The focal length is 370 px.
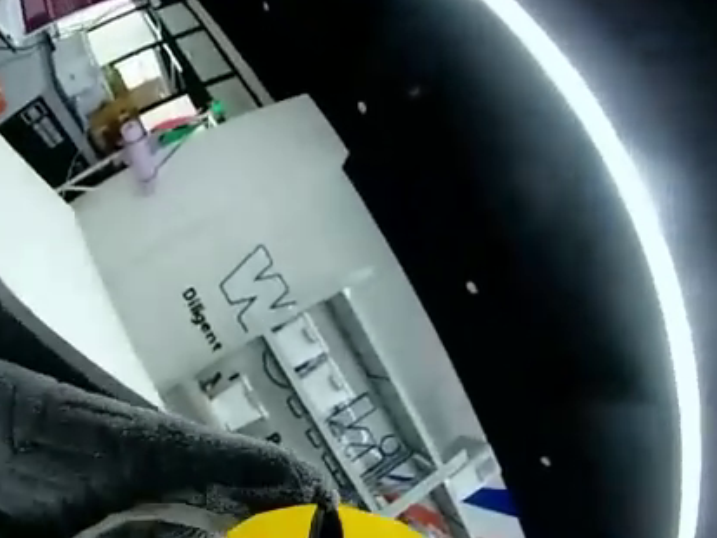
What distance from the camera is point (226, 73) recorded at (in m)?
3.61

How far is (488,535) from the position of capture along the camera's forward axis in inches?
114.81

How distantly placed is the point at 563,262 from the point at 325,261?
5.901ft

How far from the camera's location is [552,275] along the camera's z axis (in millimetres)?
2000

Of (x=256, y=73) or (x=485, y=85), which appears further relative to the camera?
(x=256, y=73)

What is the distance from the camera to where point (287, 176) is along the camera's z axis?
9.609 ft

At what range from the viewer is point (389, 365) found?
7.595ft

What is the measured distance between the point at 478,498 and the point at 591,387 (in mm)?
1817

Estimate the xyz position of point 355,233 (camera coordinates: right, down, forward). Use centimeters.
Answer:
(-2.5, -30.1, 310.5)

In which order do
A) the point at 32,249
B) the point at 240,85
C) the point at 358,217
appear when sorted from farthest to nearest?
1. the point at 240,85
2. the point at 358,217
3. the point at 32,249

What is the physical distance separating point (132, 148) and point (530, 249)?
8.271 feet

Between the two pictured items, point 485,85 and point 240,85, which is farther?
point 240,85

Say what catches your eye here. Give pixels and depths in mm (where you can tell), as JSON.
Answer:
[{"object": "table", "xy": [37, 280], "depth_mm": 487}, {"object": "towel", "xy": [19, 427]}]

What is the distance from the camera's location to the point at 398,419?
103.06 inches

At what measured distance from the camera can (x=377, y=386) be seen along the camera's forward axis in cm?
268.4

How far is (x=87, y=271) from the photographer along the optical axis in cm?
85.0

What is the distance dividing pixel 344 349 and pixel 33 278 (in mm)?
2477

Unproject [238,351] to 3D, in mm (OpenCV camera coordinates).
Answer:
(-881, 595, 2561)
